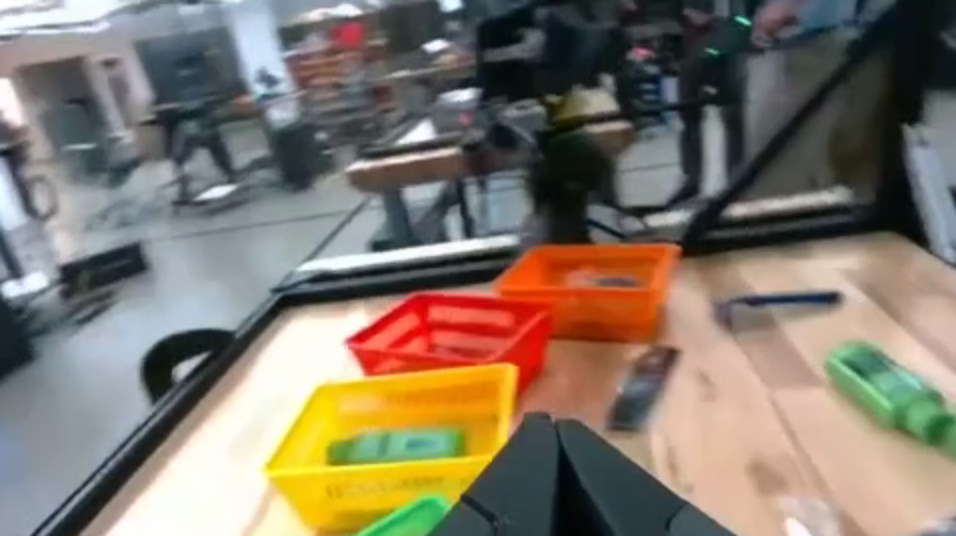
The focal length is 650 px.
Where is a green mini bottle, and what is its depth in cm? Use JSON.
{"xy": [881, 385], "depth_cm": 49.4}
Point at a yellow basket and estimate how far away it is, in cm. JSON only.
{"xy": [463, 395], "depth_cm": 55.0}
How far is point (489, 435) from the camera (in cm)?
54.4
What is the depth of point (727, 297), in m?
0.751
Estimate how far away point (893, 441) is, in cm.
47.1
